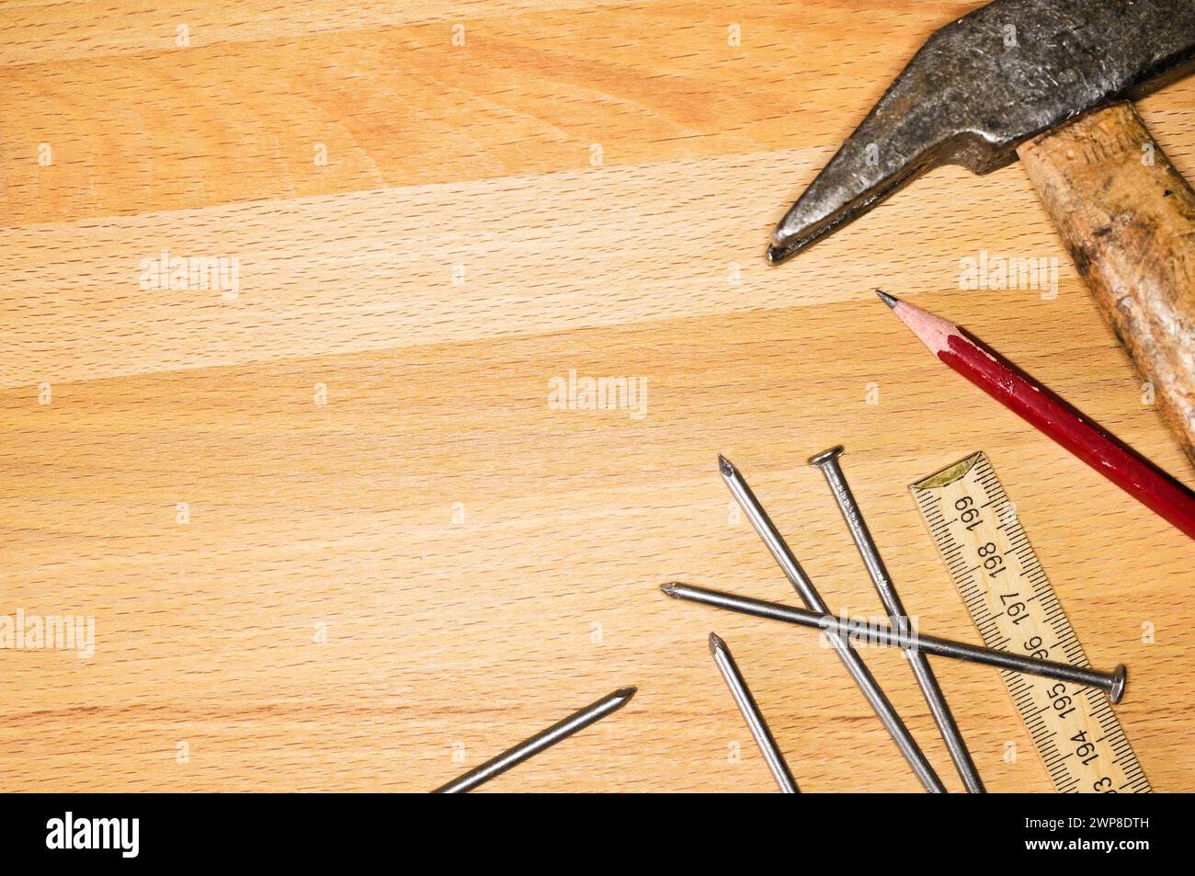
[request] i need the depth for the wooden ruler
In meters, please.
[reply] ~0.238 metres
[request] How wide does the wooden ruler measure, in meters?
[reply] ~0.015 metres
